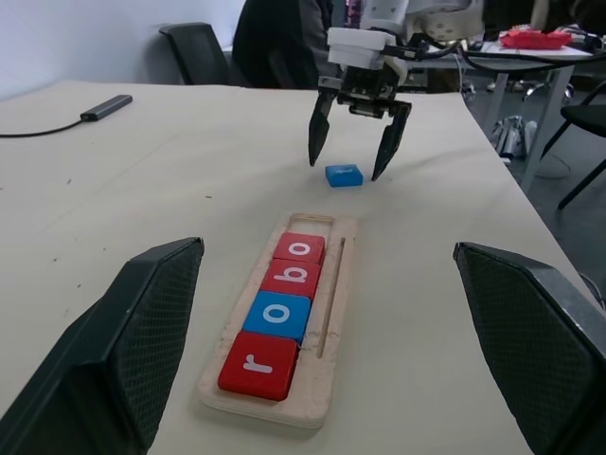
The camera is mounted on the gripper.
How far away does pixel (485, 172) sit from the point where this was shot? 15.3 in
How far away does pixel (472, 154) sit from the point where this was shot? 16.9 in
How far away does pixel (574, 403) sit from the point where this was shot? 2.4 in
How far away does pixel (243, 405) sit from the point where this was shot? 6.7 in
How far away does pixel (485, 255) sit from the point where this was shot? 3.5 in
How far away does pixel (143, 282) sit from the point where this was shot? 2.7 in
